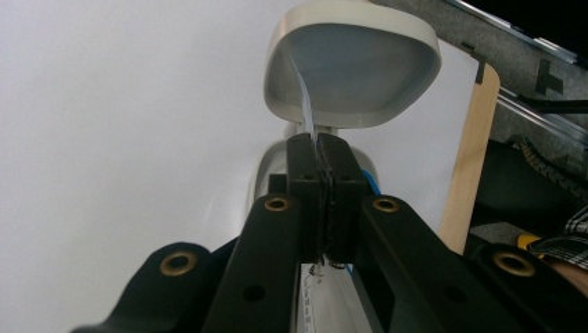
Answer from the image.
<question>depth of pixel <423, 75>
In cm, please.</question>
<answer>13.4 cm.</answer>
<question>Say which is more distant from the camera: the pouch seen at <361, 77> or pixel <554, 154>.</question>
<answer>Pixel <554, 154>.</answer>
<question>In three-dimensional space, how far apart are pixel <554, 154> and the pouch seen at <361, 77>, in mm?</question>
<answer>1405 mm.</answer>
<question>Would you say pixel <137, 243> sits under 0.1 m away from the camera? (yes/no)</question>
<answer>No.</answer>
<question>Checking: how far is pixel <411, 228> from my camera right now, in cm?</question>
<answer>7.0 cm.</answer>
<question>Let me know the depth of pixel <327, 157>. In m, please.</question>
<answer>0.105 m.</answer>
